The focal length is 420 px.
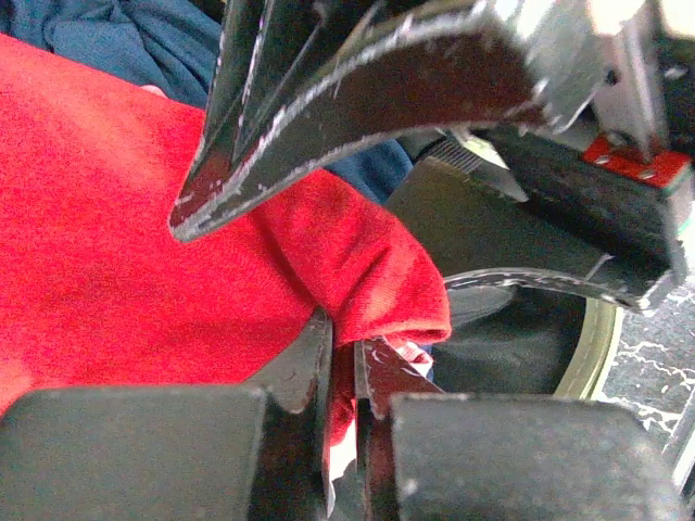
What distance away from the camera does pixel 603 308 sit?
0.712 ft

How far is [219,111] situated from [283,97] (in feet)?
0.098

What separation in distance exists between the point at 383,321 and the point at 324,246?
31 millimetres

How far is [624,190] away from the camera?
9.0cm

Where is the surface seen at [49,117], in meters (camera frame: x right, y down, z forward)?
(-0.111, -0.054, 0.155)

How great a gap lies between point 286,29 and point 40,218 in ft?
0.392

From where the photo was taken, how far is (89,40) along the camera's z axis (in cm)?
20.1

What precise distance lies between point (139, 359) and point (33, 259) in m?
0.054

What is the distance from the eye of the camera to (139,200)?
162 mm

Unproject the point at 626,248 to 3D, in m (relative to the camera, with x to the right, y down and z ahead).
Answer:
(0.078, -0.005, 0.119)

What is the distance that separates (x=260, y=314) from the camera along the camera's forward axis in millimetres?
157

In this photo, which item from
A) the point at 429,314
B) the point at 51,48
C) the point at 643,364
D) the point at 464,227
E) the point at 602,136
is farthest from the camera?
the point at 643,364

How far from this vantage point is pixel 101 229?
16.1 cm

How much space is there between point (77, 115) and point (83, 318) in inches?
3.01

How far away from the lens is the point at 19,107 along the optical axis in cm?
15.3

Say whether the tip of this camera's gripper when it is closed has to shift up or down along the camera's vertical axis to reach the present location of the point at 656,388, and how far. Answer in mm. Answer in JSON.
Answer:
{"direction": "down", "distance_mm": 86}

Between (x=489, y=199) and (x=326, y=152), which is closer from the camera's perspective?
(x=326, y=152)

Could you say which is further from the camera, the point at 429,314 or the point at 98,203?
the point at 98,203

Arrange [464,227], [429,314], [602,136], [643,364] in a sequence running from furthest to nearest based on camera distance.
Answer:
1. [643,364]
2. [464,227]
3. [429,314]
4. [602,136]

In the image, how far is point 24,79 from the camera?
15.3 cm

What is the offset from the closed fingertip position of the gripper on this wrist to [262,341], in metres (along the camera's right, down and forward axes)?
(-0.030, 0.009, 0.007)

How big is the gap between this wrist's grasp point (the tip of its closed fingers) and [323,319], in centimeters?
1.8

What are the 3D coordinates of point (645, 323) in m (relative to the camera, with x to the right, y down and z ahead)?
(0.247, 0.050, 0.349)

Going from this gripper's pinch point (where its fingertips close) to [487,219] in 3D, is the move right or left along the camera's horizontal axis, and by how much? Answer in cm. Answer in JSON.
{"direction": "right", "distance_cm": 5.1}

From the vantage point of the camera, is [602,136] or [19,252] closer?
[602,136]

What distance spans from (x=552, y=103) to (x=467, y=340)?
0.233m

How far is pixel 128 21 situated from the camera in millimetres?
202
